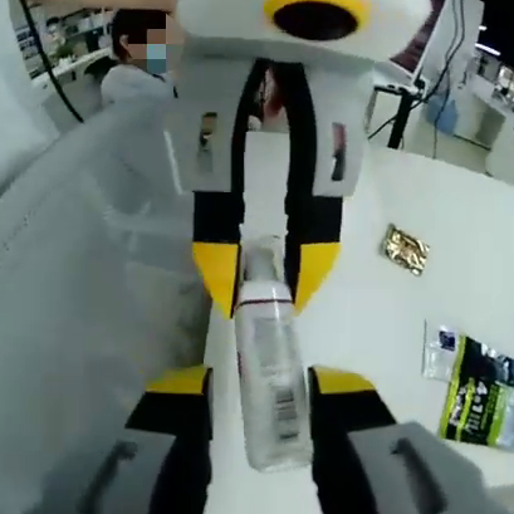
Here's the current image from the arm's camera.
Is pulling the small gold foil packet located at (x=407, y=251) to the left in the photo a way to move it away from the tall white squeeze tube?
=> no
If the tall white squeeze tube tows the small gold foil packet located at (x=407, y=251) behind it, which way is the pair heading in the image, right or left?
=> left
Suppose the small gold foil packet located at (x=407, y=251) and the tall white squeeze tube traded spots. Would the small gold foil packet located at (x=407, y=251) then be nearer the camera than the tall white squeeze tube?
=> yes
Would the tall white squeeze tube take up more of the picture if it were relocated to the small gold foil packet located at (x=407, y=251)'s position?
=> no
